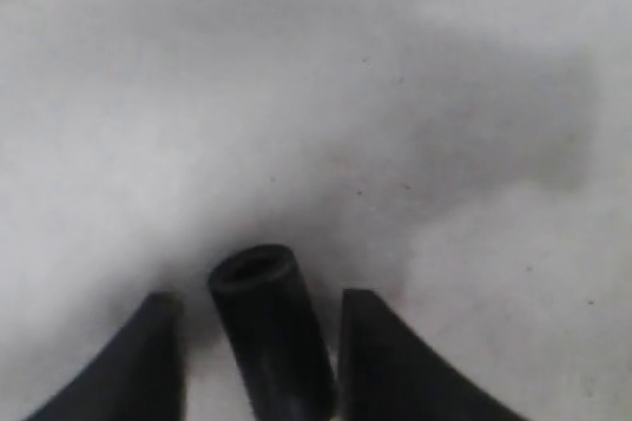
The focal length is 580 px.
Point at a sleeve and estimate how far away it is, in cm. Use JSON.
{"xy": [271, 356], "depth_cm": 10.8}
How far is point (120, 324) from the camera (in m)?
0.12
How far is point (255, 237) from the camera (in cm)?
11.8
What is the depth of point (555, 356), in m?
0.14
